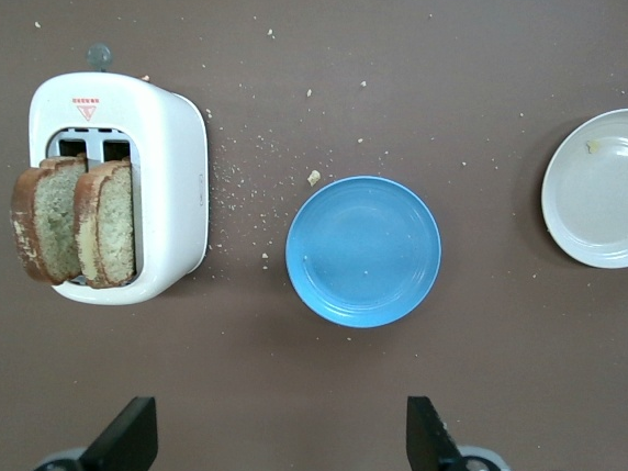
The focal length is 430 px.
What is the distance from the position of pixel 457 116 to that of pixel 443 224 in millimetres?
137

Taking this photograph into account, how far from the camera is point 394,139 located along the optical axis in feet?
1.78

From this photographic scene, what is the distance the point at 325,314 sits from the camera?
558 mm

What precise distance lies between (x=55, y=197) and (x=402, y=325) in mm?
438

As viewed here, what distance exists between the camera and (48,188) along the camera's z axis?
346 millimetres

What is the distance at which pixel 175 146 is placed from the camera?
1.391ft

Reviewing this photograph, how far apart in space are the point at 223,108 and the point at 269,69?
2.93 inches

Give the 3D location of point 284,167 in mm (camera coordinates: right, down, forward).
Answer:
(-37, -87, 549)

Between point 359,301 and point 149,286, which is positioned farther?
point 359,301

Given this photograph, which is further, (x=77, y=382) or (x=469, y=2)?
(x=77, y=382)

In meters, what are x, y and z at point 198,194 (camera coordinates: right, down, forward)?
(-0.137, -0.048, 0.502)

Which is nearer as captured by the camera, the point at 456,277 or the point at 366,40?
the point at 366,40

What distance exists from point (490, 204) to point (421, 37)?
0.23m

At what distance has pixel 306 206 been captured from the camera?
53.6 centimetres

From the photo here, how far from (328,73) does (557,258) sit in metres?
0.39

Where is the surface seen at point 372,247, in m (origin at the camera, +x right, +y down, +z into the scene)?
(0.077, 0.016, 0.559)

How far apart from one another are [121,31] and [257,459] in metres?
0.61

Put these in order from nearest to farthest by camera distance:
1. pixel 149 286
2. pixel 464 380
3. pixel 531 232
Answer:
1. pixel 149 286
2. pixel 531 232
3. pixel 464 380

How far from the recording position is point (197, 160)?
494mm

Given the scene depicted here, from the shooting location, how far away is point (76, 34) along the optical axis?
523 millimetres

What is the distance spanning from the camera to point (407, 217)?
549 millimetres

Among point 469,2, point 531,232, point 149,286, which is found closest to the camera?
point 149,286

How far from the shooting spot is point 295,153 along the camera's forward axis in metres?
0.55
